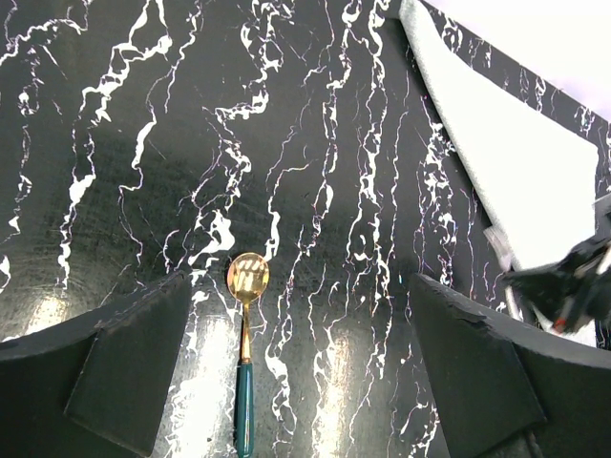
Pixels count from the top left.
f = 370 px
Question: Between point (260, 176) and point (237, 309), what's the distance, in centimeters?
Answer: 13.7 centimeters

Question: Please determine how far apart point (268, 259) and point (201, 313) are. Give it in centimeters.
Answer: 8.3 centimeters

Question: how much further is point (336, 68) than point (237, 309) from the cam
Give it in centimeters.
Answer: 9.4 centimeters

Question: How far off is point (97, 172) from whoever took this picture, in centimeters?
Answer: 31.8 centimeters

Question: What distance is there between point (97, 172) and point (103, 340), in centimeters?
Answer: 28.1 centimeters

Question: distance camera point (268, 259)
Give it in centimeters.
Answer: 37.7 centimeters

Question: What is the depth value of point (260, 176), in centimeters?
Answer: 38.5 centimeters

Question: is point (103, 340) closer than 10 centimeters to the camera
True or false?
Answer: true

